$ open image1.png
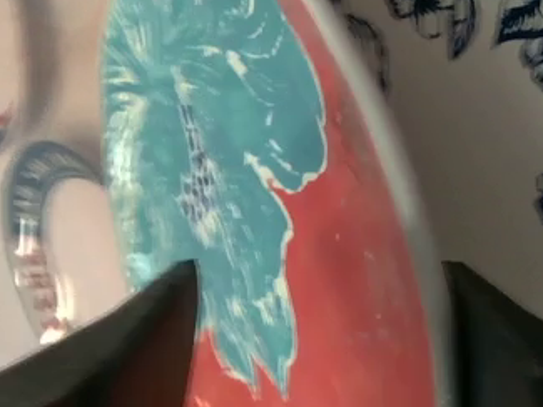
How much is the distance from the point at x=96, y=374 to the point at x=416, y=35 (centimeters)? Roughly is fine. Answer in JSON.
{"result_cm": 13}
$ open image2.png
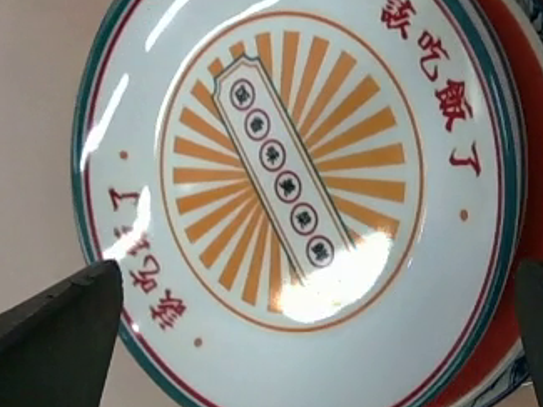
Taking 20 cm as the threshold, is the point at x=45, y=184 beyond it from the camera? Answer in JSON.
{"result": true}
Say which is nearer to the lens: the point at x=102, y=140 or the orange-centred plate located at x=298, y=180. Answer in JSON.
{"result": "orange-centred plate located at x=298, y=180"}
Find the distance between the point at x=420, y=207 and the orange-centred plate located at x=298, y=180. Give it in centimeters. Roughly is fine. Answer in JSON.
{"result_cm": 5}
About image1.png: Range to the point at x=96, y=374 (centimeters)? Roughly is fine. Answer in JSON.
{"result_cm": 9}
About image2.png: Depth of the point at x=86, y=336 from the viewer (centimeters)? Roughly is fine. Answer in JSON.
{"result_cm": 13}
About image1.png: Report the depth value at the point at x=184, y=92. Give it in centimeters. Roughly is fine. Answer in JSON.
{"result_cm": 20}
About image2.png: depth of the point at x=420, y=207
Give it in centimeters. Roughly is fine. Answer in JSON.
{"result_cm": 21}
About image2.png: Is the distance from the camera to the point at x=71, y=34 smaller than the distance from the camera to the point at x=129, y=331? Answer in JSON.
{"result": false}
